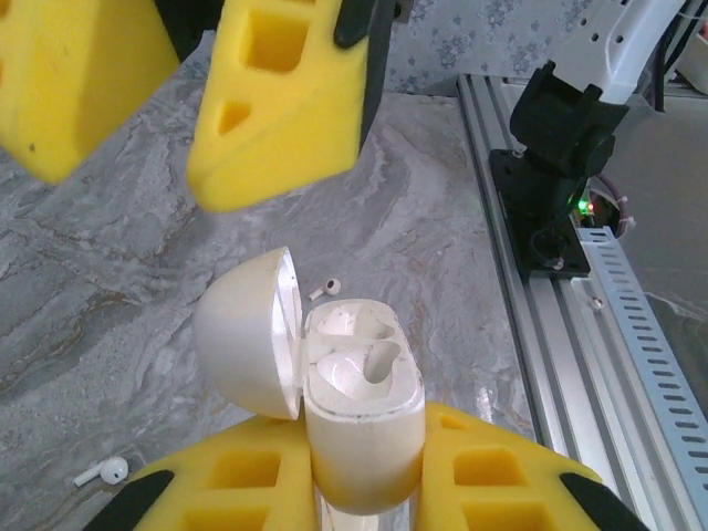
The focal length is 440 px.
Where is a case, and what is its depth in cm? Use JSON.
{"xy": [364, 426], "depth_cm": 6.3}
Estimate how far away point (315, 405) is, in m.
0.07
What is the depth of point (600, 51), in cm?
32.8
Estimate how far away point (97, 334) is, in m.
0.35
